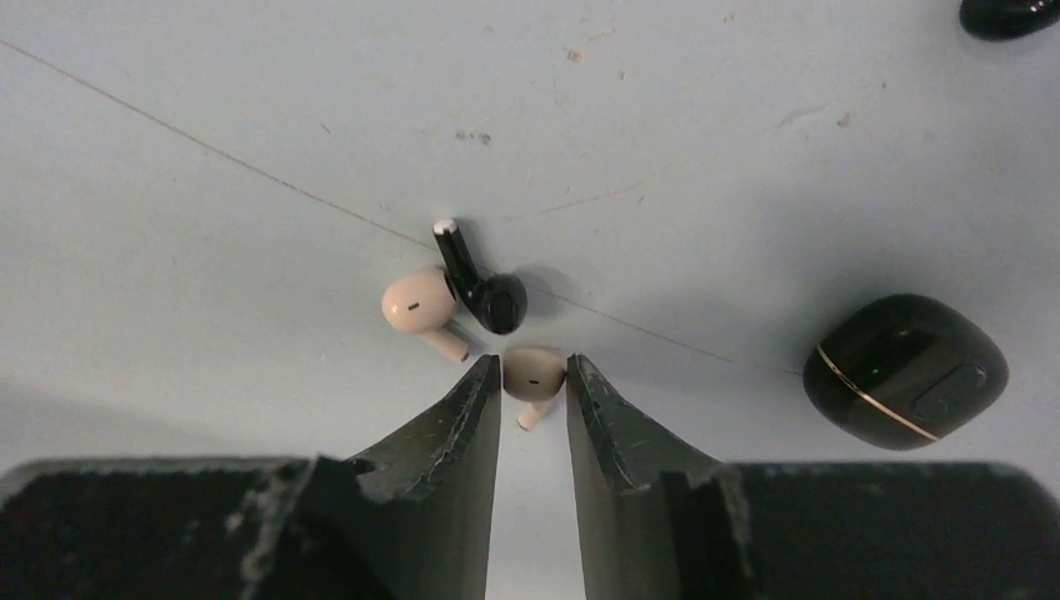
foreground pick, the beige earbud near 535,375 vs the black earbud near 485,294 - the black earbud
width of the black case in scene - 0.044 metres
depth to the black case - 0.144 metres
